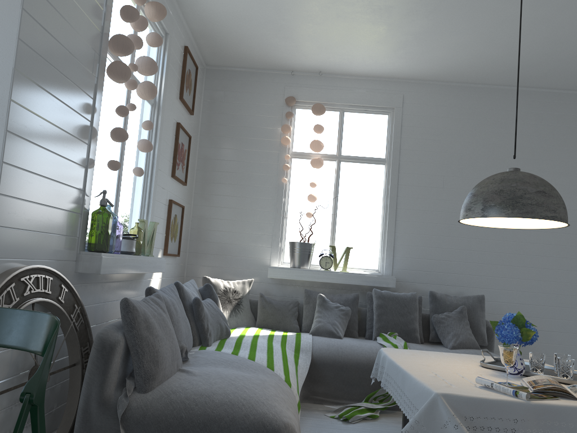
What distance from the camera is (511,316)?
9.57 ft

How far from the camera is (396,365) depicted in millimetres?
2950

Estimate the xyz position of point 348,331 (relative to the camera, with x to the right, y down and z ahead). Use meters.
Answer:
(0.66, 1.15, 5.45)

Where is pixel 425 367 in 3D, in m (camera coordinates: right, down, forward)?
(0.80, 0.83, 2.92)

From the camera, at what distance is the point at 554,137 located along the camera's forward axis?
20.2ft

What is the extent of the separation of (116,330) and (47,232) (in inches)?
26.3

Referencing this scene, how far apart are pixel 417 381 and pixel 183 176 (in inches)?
150

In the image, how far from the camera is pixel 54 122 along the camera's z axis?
9.00ft

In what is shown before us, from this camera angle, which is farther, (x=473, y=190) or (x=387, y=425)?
(x=387, y=425)

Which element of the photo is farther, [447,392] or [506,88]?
[506,88]

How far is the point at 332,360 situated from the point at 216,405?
7.36 feet

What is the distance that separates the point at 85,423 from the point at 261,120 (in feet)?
14.6

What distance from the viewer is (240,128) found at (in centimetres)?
626

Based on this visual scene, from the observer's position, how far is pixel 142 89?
386cm

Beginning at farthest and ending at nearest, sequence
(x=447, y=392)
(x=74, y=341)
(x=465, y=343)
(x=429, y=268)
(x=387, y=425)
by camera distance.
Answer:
1. (x=429, y=268)
2. (x=465, y=343)
3. (x=387, y=425)
4. (x=74, y=341)
5. (x=447, y=392)

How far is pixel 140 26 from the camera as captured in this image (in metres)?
3.66

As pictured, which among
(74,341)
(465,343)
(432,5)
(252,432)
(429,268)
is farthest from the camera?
(429,268)

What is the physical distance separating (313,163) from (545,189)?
3538 millimetres

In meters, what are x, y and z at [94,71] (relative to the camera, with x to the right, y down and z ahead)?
(-1.24, -0.98, 3.19)

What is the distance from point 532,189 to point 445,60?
3.37m

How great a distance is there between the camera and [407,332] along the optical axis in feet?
17.4

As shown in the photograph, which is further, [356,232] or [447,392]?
[356,232]

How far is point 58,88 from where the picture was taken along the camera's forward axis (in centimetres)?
276
